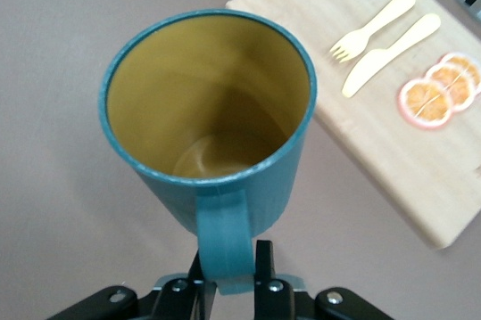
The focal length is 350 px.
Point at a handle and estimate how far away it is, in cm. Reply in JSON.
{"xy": [223, 222], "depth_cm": 12.0}
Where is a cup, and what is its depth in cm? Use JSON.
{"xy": [207, 100], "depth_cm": 19.4}
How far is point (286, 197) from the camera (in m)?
0.166
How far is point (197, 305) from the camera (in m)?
0.121
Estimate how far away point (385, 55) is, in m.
0.382
